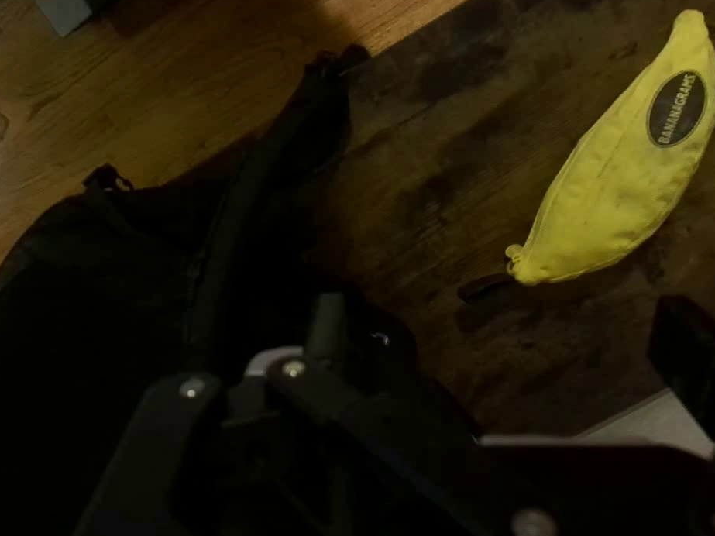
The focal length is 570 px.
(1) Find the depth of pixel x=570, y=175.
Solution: About 15.3 in
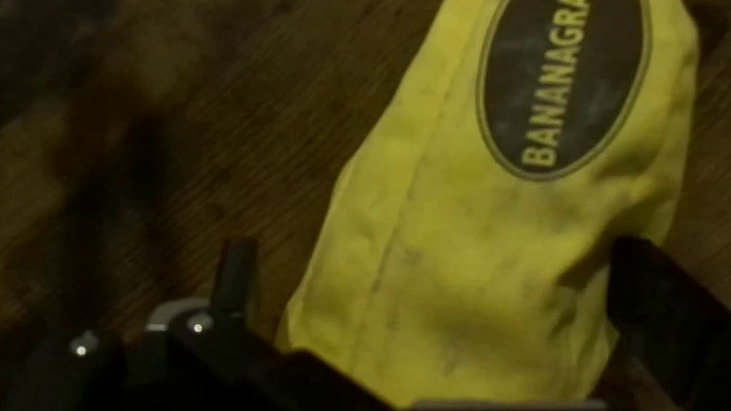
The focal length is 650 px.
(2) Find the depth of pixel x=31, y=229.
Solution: About 7.2 in
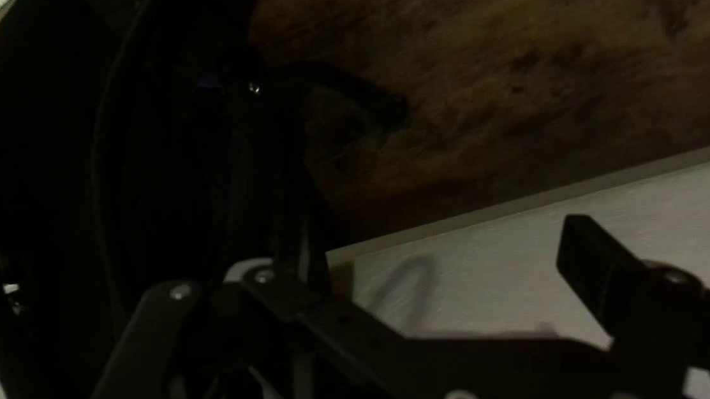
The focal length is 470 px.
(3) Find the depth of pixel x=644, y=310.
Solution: About 3.8 in
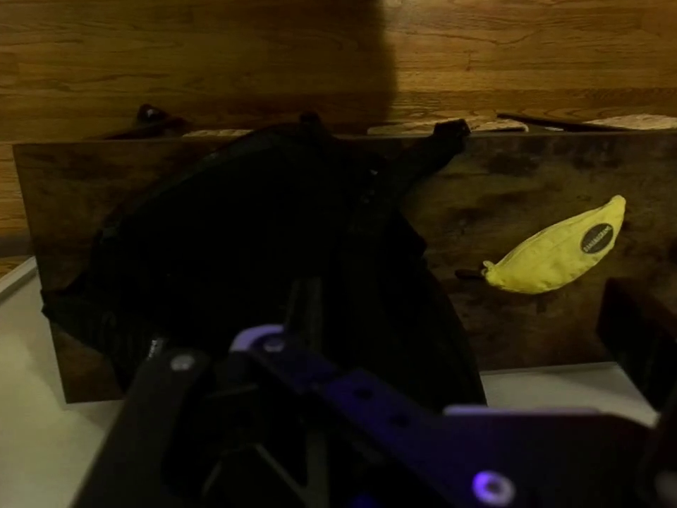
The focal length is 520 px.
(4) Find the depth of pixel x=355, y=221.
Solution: About 22.6 in
